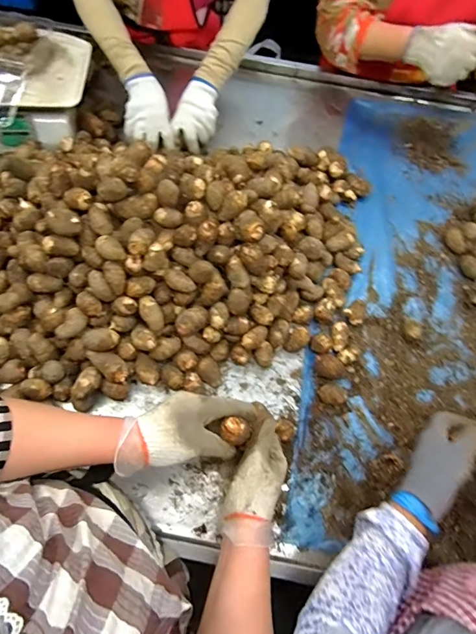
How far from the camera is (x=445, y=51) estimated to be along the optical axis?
682 millimetres

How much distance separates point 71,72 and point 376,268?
73.7 cm

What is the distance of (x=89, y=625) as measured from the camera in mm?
242

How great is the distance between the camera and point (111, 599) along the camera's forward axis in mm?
265

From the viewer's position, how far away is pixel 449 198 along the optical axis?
82.5cm

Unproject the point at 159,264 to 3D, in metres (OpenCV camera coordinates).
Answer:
(-0.127, -0.084, 0.609)

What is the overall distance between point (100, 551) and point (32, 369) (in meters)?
0.400

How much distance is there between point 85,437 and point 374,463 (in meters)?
0.442

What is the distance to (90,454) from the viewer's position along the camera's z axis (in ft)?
1.325

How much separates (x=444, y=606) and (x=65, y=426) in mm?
413

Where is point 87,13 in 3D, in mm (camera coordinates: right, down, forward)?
(-313, -629, 786)

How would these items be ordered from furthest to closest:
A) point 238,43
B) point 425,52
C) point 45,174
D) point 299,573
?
point 238,43 > point 425,52 > point 45,174 > point 299,573

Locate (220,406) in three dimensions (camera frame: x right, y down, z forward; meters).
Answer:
(-0.021, 0.107, 0.455)

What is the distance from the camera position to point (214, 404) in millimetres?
453

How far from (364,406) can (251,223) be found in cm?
36.3

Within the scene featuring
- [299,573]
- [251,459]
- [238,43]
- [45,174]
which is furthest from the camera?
[238,43]

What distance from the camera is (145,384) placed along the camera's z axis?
649 millimetres

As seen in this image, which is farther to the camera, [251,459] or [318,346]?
[318,346]

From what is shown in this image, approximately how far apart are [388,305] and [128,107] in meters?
0.654

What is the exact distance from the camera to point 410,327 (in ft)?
2.235

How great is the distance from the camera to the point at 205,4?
864mm

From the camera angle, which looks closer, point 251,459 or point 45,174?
point 251,459

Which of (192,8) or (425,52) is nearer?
(425,52)
